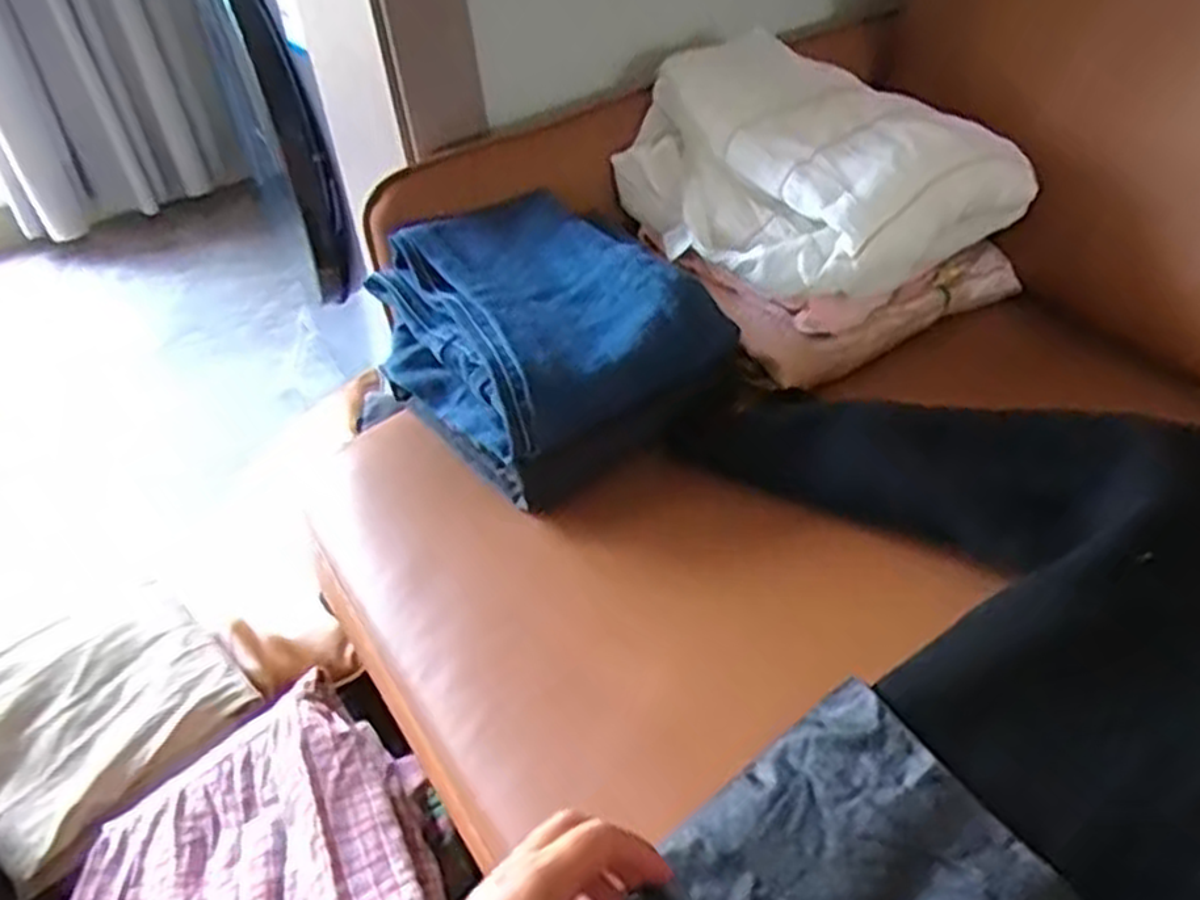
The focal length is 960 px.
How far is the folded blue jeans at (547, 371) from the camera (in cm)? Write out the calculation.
Edge pixels: (393, 233), (707, 399)
Actual span ≈ 26.0 cm
Span in pixels = sqrt((707 - 393)^2 + (399 - 233)^2) = 355 px
Distance from the camera = focal length * actual span / span in pixels = 960 * 26.0 / 355 = 70.3 cm
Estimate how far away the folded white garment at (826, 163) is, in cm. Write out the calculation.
Edge pixels: (657, 72), (1011, 225)
Actual span ≈ 29.9 cm
Span in pixels = sqrt((1011 - 657)^2 + (225 - 72)^2) = 386 px
Distance from the camera = focal length * actual span / span in pixels = 960 * 29.9 / 386 = 74.4 cm
